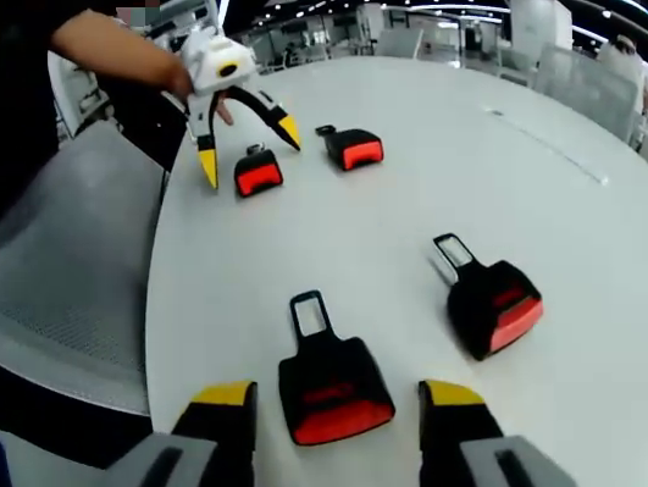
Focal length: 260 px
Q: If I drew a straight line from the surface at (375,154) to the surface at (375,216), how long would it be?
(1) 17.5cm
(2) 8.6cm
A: 2
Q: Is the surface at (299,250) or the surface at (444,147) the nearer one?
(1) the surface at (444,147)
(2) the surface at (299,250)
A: 2
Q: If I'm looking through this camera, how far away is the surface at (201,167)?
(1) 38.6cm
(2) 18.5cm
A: 1
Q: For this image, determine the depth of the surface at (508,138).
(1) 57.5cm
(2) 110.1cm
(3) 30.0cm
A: 3
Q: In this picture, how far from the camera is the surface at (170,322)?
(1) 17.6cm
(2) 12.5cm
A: 1
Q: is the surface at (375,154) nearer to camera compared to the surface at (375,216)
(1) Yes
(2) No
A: 2
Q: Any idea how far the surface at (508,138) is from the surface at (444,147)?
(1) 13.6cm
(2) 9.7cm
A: 1
